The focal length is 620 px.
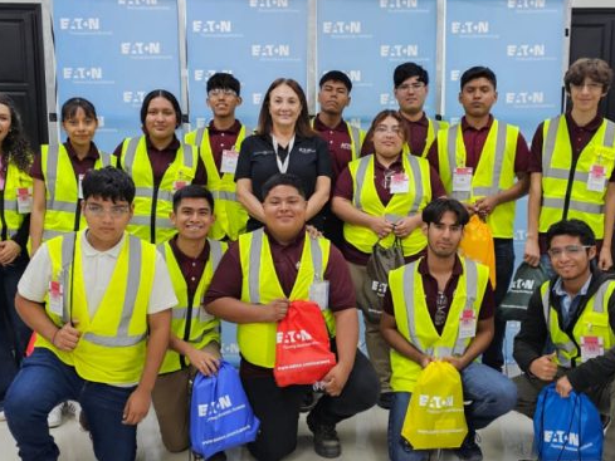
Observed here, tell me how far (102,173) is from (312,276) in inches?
37.2

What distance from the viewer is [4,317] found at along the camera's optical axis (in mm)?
3176

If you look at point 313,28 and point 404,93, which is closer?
point 404,93

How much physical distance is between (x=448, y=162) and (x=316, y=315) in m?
1.27

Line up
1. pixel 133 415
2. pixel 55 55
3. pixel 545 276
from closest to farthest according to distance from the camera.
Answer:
1. pixel 133 415
2. pixel 545 276
3. pixel 55 55

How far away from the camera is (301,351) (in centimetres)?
251

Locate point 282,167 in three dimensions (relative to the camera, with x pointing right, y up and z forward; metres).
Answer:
(-0.13, 0.31, 3.10)

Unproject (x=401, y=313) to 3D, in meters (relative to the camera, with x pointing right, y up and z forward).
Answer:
(0.41, -0.36, 2.66)

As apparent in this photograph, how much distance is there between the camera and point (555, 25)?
4272 millimetres

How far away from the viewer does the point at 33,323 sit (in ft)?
7.87

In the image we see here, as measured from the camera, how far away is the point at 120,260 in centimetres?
240

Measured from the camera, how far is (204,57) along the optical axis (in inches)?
165

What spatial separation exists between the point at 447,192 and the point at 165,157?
4.87ft

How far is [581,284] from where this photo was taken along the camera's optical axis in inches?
102

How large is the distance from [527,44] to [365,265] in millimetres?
2204

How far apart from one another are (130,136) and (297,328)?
2.36 m

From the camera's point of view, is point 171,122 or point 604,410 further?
point 171,122

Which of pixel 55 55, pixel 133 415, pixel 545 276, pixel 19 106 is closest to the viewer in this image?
pixel 133 415

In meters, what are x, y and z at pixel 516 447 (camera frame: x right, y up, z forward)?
(0.96, -1.00, 2.85)

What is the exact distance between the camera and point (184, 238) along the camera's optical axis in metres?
2.72

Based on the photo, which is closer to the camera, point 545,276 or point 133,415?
point 133,415

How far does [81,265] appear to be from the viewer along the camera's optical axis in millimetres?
2393

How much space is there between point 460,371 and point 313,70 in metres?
2.41
